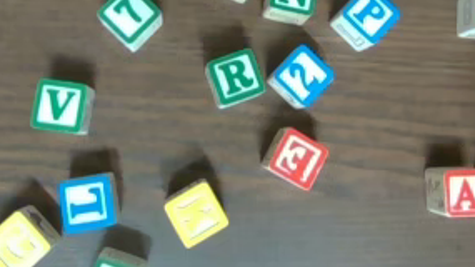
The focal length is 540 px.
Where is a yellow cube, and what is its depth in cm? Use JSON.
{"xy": [194, 211], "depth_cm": 33.1}
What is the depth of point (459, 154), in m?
0.38
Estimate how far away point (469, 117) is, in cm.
38.7
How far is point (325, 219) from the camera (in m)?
0.37
